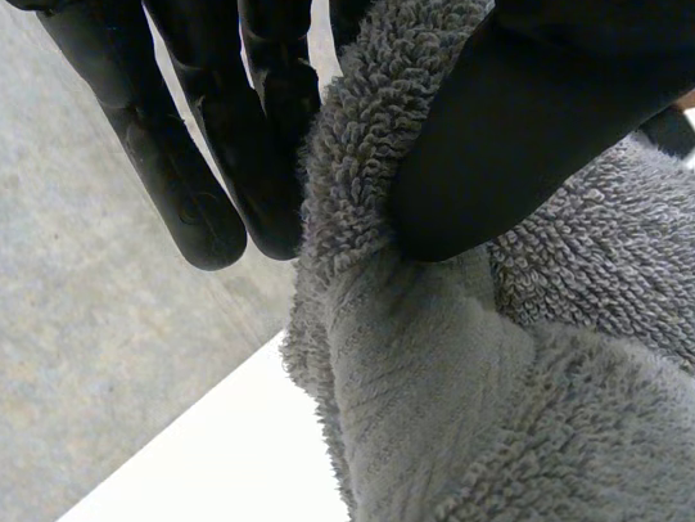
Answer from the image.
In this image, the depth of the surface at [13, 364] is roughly 66.7 cm.
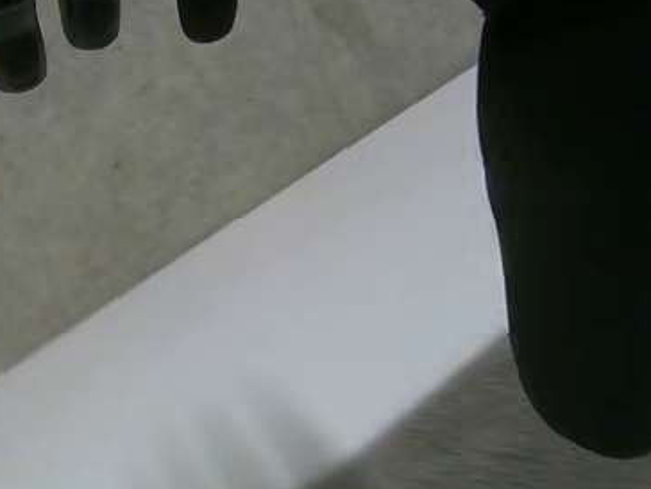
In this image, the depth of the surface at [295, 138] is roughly 65.1 cm.
